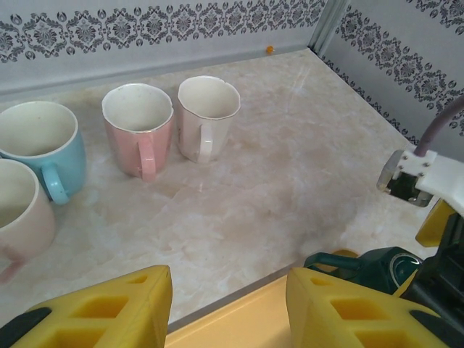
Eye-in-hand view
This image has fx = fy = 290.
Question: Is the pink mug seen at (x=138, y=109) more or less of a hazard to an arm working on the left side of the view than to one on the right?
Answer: more

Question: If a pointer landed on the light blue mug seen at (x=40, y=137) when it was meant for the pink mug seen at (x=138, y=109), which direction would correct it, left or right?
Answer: right

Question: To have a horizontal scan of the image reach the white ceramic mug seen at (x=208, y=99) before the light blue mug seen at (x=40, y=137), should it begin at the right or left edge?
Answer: right

